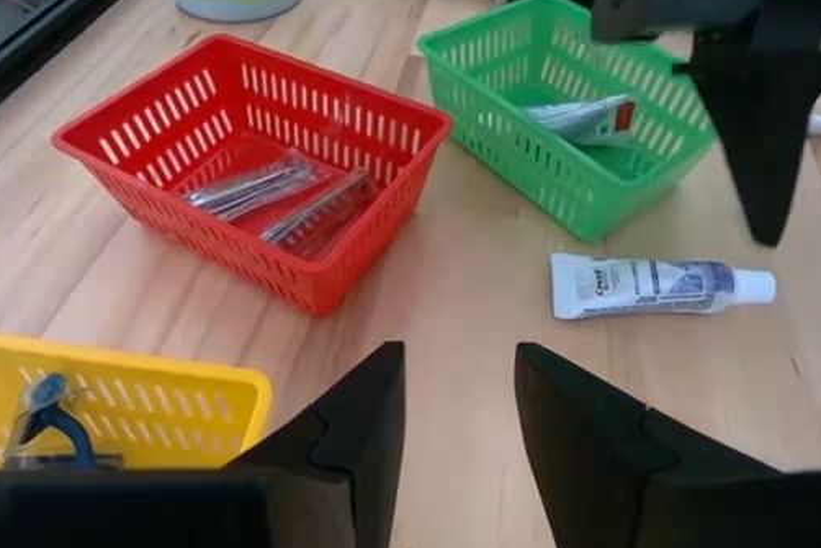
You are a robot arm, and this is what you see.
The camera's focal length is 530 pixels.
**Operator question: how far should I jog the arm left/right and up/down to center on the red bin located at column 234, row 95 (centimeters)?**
left: 11.6 cm / up: 5.0 cm

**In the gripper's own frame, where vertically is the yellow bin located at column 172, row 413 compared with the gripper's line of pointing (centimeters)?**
down: 5.2 cm

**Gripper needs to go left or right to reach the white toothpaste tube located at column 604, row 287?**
right

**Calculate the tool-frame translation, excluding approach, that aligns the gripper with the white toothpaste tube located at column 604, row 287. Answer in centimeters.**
right: 8.1 cm / down: 3.6 cm

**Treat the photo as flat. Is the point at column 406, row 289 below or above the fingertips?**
above

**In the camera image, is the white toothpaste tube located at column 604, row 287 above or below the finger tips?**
above

